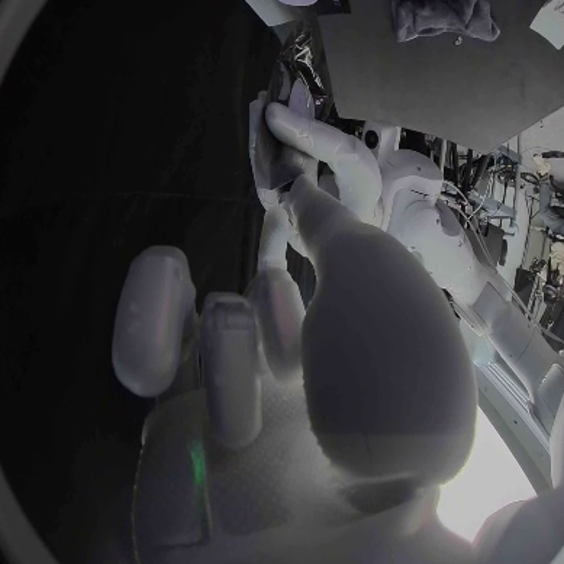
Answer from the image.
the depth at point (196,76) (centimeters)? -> 44.5
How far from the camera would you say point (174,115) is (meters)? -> 0.439
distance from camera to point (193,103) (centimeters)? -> 47.6
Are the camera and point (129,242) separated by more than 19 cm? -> Yes
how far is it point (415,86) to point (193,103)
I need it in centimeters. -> 62.2
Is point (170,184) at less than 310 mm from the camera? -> No
